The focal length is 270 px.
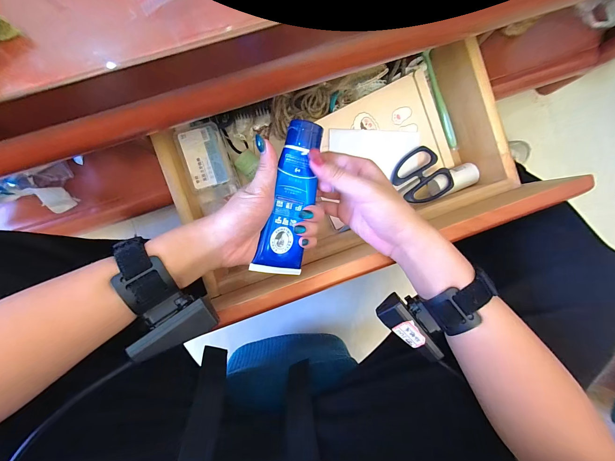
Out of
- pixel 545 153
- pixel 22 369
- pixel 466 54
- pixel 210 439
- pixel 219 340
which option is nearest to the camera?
pixel 22 369

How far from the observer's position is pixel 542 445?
20.8 centimetres

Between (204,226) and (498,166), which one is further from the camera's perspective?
(498,166)

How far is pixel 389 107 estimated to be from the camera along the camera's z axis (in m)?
0.41

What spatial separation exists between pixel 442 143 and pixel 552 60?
39.2 cm

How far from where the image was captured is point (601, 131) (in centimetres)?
77.3

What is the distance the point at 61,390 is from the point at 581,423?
390 millimetres

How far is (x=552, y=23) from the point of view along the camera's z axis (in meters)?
0.56

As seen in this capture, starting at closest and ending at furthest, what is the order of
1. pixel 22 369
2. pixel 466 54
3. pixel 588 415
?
pixel 22 369 < pixel 588 415 < pixel 466 54

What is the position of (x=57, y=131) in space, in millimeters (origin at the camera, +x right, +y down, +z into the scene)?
(-197, -78, 209)

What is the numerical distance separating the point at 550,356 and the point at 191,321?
0.990ft

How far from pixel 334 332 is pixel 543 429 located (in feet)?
1.42

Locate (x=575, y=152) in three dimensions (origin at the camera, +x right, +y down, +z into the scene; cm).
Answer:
(78.9, -23.0, 78.0)

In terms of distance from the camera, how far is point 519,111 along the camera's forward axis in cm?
75.9

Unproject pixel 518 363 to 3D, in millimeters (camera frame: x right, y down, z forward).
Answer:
(168, 106, 211)

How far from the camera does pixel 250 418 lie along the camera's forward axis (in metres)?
0.29

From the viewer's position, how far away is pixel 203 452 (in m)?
0.26

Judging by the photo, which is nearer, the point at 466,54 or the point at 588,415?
the point at 588,415

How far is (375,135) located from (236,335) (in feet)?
1.72

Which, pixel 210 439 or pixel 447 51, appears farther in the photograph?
pixel 447 51

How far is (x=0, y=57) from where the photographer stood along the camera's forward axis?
157mm

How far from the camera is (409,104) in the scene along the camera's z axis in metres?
0.42

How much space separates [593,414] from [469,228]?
175 mm
